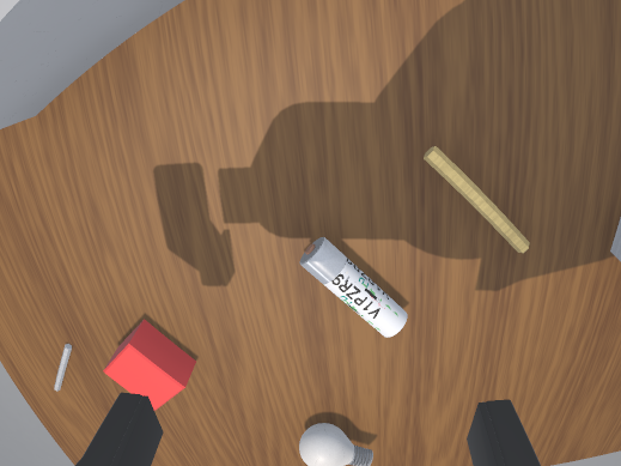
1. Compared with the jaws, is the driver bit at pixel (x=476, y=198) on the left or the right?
right
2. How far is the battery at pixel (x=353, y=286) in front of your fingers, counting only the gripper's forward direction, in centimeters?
5.7 cm
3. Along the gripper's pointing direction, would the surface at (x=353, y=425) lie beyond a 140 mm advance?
no
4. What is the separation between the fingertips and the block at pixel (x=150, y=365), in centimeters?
10.0 cm
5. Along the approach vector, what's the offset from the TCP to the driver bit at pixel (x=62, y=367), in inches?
2.8 in
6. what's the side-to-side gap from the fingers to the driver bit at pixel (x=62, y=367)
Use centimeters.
left: 15.9 cm
